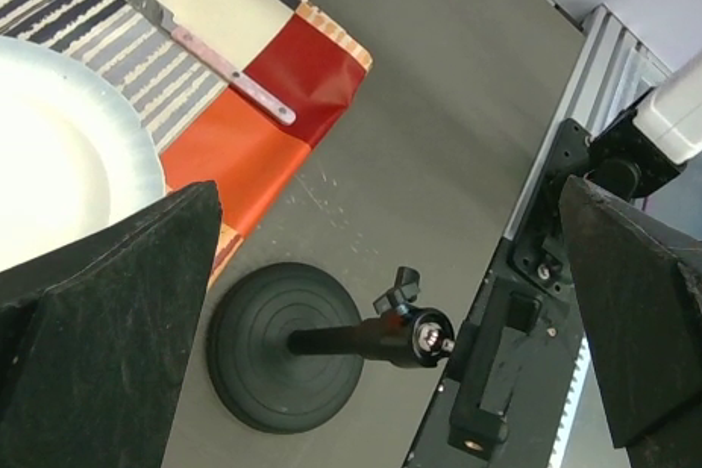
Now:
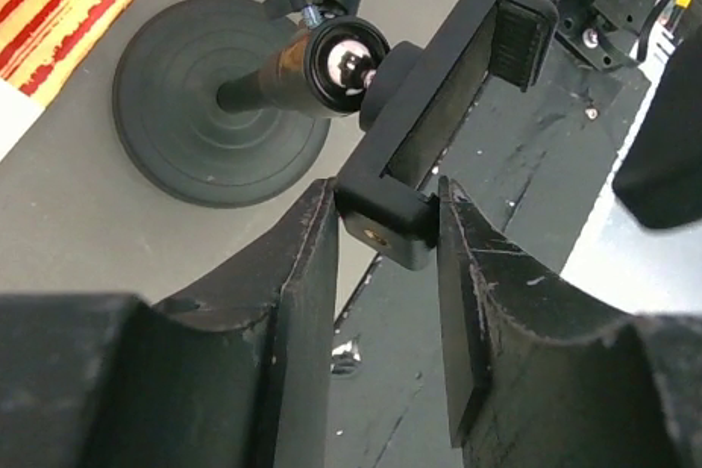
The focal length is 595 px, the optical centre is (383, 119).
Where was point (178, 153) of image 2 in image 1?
[256, 390]
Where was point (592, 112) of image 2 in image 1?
[552, 331]
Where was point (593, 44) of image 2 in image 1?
[546, 276]
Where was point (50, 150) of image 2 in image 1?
hidden
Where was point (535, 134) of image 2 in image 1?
[512, 352]
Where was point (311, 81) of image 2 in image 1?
[413, 349]
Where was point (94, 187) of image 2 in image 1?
[192, 422]
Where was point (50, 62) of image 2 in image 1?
hidden
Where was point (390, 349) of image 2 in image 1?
out of view
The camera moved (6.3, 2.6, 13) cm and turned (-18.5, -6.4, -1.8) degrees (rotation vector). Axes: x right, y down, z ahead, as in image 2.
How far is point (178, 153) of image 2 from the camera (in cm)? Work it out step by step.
In image 1: (256, 390)
Lens distortion: small
Without the rotation = (256, 390) rotated by (18.5, 6.4, 1.8) degrees = (328, 176)
Shift in x = 328 − 178 = 150 px
Pixels from centre = 328 − 383 = -55 px
Depth = (focal length × move right − pixels from centre × move ahead) ÷ shift = (595 × 6.3 − (-55) × 13) ÷ 150 = (3748.5 − (-715)) ÷ 150 = 4463.5 ÷ 150 = 29.8 cm
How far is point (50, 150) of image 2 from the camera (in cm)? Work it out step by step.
In image 1: hidden, so can't triangulate
Estimated depth ≈ 28.2 cm
